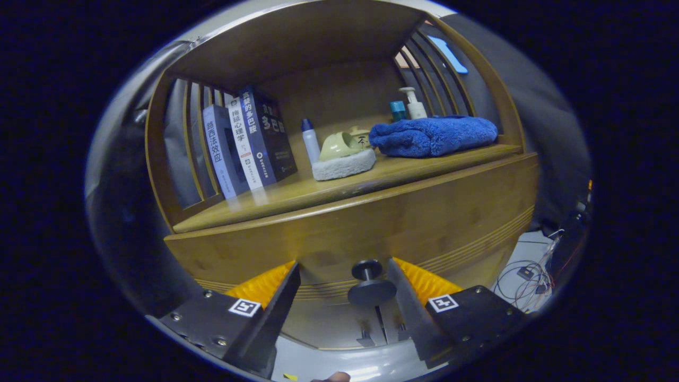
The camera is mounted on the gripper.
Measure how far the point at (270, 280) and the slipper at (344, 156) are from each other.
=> 0.159 m.
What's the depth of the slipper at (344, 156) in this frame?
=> 0.191 m.
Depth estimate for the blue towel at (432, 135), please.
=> 0.160 m.
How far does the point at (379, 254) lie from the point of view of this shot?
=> 0.143 m.
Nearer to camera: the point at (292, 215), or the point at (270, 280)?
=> The point at (270, 280).
